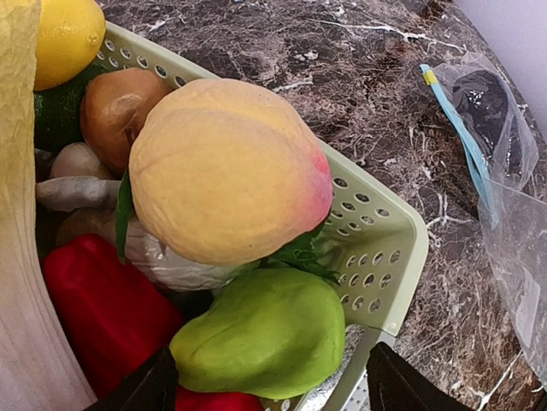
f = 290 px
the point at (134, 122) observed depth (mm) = 124
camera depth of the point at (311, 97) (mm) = 251
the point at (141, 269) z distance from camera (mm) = 134
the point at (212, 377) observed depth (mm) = 102
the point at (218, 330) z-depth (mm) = 110
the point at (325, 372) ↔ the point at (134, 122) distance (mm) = 144
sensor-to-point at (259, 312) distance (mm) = 117
